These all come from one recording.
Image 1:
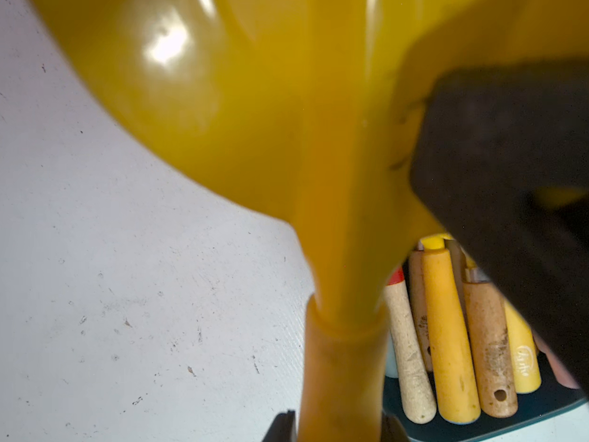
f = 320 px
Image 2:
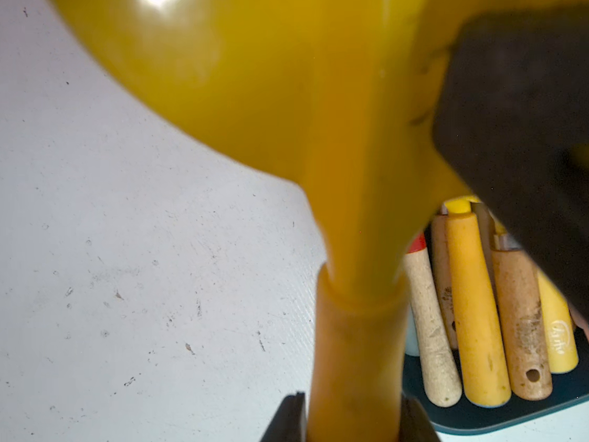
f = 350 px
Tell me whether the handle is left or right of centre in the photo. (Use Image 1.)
right
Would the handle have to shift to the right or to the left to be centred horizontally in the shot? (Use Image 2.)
left
